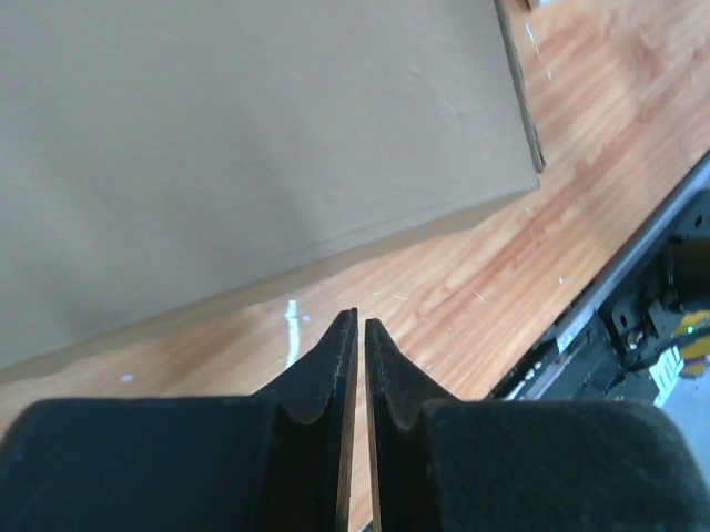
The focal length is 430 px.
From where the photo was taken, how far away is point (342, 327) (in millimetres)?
129

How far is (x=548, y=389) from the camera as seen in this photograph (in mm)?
300

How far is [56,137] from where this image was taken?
4.63 inches

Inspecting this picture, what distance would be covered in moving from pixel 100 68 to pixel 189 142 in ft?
0.099

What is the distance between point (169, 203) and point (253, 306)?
8.1cm

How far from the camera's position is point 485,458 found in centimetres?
3.2

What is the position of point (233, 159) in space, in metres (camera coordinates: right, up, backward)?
(-0.042, 0.036, -0.142)

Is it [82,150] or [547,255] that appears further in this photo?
[547,255]

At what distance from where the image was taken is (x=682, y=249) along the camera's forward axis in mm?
349

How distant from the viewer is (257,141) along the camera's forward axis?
145 millimetres

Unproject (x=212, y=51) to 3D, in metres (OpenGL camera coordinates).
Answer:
(-0.048, 0.070, -0.137)

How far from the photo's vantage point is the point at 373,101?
6.63 inches

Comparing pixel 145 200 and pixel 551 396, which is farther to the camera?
pixel 551 396

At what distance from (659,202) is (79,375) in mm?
436

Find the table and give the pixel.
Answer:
[359, 320]

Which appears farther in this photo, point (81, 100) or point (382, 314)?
point (382, 314)

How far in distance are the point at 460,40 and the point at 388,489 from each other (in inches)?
7.33

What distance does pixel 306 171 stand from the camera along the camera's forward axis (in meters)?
0.154
